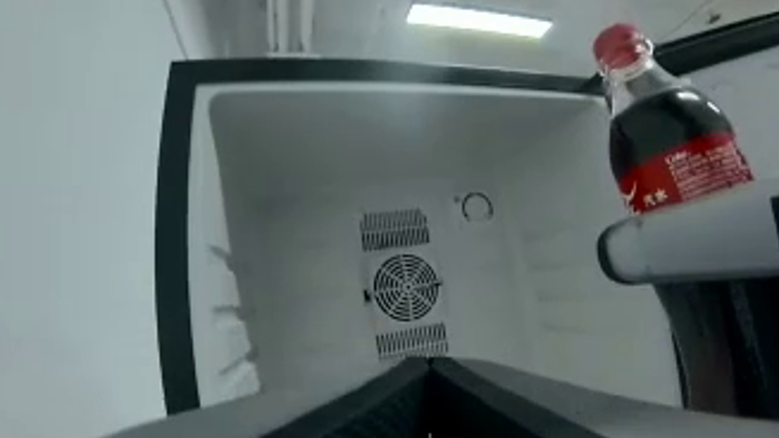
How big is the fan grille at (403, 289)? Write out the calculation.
True span ~ 7.9 cm
Edges: (382, 311), (428, 265)
Span in the image = sqrt((428 - 382)**2 + (311 - 265)**2) = 65 px
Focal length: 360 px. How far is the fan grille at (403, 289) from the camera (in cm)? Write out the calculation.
Distance = focal length * true span / span in the image = 360 * 7.9 / 65 = 43.8 cm
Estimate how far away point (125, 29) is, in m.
0.776
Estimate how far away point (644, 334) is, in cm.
31.4
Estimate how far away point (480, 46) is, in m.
4.145
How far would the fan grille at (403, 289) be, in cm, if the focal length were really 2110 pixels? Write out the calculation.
Distance = focal length * true span / span in the image = 2110 * 7.9 / 65 = 256.4 cm
